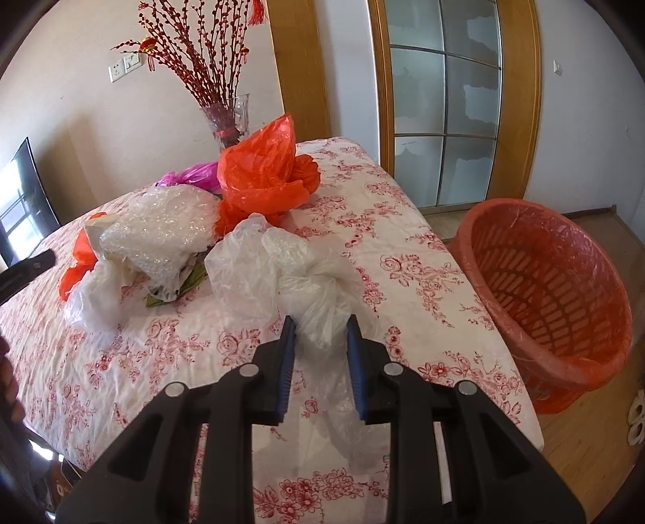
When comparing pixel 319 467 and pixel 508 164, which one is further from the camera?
pixel 508 164

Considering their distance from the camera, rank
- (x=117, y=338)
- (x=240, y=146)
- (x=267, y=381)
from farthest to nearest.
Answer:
(x=240, y=146) > (x=117, y=338) > (x=267, y=381)

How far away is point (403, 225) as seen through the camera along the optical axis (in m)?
0.242

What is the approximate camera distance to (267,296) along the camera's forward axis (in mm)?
124

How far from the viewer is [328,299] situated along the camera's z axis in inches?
4.47

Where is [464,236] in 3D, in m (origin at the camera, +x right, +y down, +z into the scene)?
(0.153, -0.028, 0.232)

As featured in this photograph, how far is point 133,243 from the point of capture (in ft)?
0.533

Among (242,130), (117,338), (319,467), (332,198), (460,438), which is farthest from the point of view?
(242,130)

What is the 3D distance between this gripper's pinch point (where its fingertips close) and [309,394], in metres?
0.041

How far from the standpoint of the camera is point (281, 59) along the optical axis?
2.090ft

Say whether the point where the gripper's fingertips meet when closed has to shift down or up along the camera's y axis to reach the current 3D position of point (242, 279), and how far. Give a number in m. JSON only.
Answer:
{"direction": "up", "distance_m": 0.028}

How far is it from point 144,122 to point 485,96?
1809 mm

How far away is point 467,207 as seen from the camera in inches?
60.86

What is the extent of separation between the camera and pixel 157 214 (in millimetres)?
173

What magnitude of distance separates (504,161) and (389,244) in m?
1.628

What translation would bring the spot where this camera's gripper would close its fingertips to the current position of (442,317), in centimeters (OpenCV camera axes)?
(8.6, 0.2, 2.9)

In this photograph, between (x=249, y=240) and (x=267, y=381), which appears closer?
(x=267, y=381)

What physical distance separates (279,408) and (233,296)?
8.6 centimetres

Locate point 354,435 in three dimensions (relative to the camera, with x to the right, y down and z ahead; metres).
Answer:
(0.018, 0.093, 0.109)

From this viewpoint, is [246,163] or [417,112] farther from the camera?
[417,112]

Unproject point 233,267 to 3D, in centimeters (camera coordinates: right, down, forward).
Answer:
(-5.0, 0.3, 13.4)

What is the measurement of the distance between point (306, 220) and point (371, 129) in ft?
2.663

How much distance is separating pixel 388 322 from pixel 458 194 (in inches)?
66.43

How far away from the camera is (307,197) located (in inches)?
8.28

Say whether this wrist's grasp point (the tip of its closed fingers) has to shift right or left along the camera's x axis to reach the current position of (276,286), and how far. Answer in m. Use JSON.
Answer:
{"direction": "left", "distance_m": 0.023}

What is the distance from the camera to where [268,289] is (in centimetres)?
12.4

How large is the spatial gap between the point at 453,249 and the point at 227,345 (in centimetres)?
23.0
